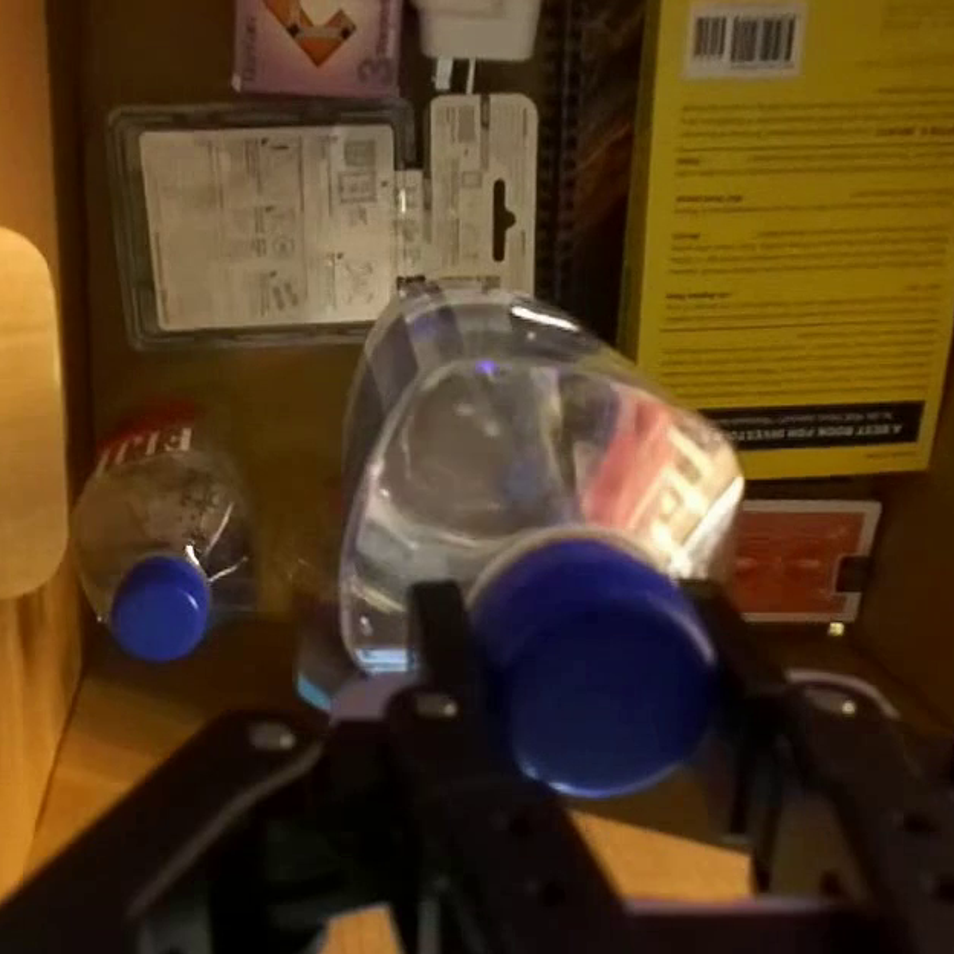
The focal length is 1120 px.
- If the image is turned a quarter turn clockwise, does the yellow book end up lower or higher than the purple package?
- Lower
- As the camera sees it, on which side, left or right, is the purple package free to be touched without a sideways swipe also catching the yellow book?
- Left
